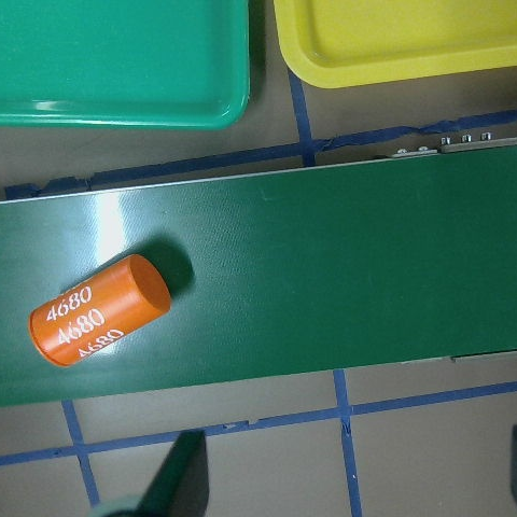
- I'm aiming for the plain orange cylinder: left or right from here? Answer in a sentence.
- With the gripper as reference, the plain orange cylinder sits to the left.
- Along the approach direction, how far is the plain orange cylinder past the fingertips, in inches? Answer in a sentence.
- Looking down the gripper's axis, the fingertips are behind the plain orange cylinder by 6.9 inches.
